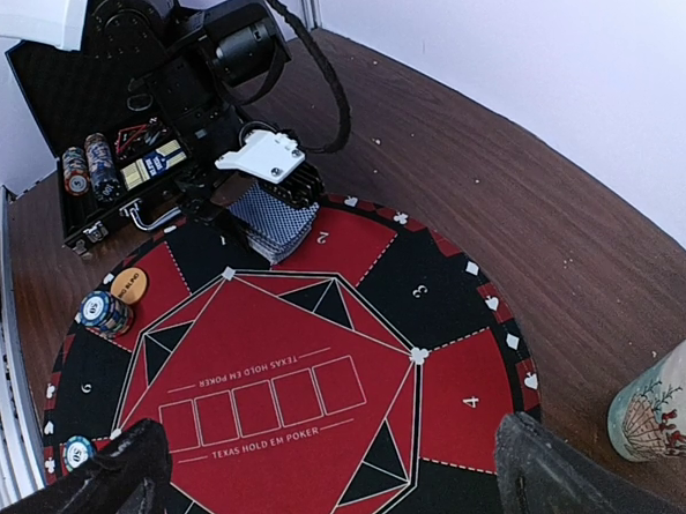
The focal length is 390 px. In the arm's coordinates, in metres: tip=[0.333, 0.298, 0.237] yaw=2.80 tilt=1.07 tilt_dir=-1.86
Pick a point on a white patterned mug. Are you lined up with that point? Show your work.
White patterned mug: at (640, 423)
Where the gripper would land if lowered straight down: (361, 478)
Offset right in the image: about 0.216 m
Offset up in the image: about -0.002 m
Image right, in the arm's axes = (cos(yaw), sin(yaw)) = (cos(2.80), sin(2.80)) = (-0.942, 0.335)
Image up, in the arm's axes = (-sin(yaw), cos(yaw)) = (-0.335, -0.942)
Move = offset right * image right + offset up * image up = 0.216 * (-0.942, 0.335) + (-0.002) * (-0.335, -0.942) = (-0.203, 0.074) m
Goal = tip + move = (0.333, 0.298) + (-0.203, 0.074) = (0.130, 0.372) m
Length of the move = sqrt((-0.203)^2 + 0.074^2) = 0.216 m
Lined up (within 0.02 m)? 0.216 >= 0.02, so no
